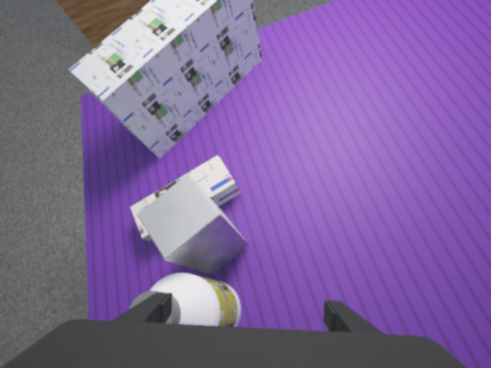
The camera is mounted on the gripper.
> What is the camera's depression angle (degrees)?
About 65°.
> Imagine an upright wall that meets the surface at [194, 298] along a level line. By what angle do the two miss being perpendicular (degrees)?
About 59°.
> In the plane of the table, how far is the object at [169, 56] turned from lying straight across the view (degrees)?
About 47°.
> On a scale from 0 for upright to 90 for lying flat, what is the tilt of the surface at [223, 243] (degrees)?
About 0°.
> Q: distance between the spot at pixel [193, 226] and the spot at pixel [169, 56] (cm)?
About 19.3 centimetres.
